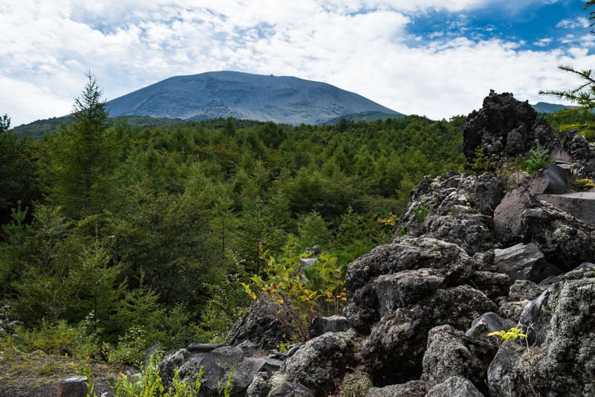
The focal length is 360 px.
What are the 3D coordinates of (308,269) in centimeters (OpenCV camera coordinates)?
(19, 123, 628)

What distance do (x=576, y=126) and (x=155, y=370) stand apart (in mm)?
4693

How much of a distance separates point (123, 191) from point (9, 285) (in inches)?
304

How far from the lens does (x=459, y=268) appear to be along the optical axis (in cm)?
425

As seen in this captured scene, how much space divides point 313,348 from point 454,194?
15.4ft

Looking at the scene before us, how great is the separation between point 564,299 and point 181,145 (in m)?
47.9

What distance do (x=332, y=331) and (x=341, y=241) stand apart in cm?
1498

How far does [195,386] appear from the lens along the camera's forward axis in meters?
3.82

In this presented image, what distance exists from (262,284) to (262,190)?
27.5 m

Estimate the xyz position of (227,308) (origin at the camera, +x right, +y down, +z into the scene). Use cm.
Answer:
(-206, 321, 1059)

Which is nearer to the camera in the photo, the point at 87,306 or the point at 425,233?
the point at 425,233

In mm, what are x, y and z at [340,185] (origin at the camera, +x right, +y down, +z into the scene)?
(3793, -1154, 32094)

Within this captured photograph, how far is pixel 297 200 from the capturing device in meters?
32.5

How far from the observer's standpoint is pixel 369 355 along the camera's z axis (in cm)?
376

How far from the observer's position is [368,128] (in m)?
74.1

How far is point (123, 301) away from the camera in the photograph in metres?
10.5

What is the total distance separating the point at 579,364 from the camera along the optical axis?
2.16 metres

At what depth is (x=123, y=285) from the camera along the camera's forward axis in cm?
1108

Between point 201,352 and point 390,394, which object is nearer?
point 390,394

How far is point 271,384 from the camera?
3705 millimetres

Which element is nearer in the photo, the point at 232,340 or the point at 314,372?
the point at 314,372

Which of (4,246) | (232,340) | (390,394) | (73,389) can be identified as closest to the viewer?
(390,394)

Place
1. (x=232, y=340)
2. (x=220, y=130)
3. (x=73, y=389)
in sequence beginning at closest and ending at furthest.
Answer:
1. (x=73, y=389)
2. (x=232, y=340)
3. (x=220, y=130)
